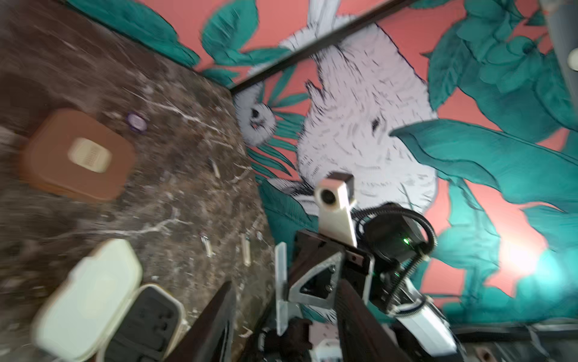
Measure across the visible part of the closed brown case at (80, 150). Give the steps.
True size ≈ 11.0 cm
Edge pixels: (63, 194), (93, 118)
Size in the image = √((93 - 63)² + (194 - 118)²) = 82 px
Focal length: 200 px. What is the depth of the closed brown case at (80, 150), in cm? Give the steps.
Distance from the camera = focal length × true size / size in the image = 200 × 11.0 / 82 = 26.8 cm
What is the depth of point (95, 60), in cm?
35.8
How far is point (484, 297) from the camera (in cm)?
65.2
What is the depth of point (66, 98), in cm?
30.4
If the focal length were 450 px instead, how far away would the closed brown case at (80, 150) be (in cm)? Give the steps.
Distance from the camera = focal length × true size / size in the image = 450 × 11.0 / 82 = 60.4 cm
